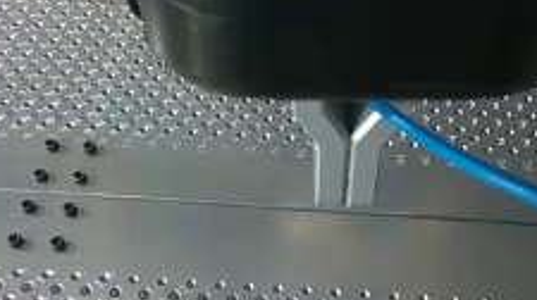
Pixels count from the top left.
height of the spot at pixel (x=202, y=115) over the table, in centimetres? 0.0
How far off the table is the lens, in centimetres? 44.0
